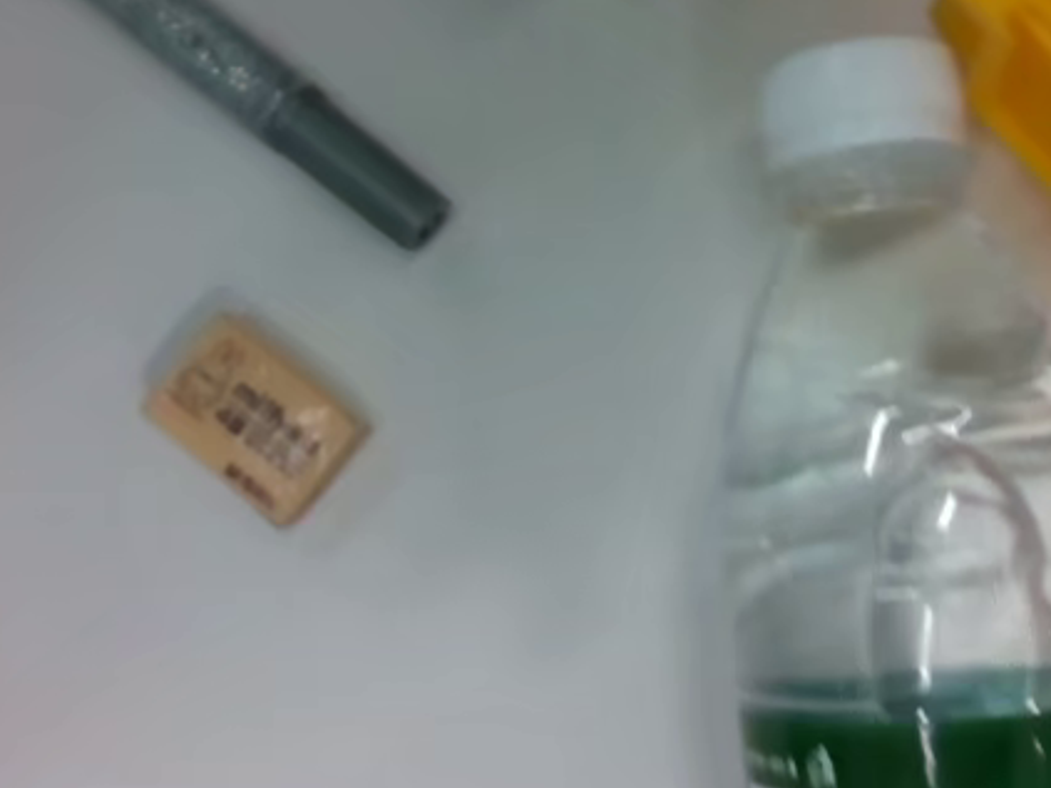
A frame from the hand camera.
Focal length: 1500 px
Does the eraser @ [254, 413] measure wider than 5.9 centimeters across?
No
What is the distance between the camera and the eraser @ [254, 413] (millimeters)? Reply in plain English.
From the lens, the eraser @ [254, 413] is about 254 millimeters away.
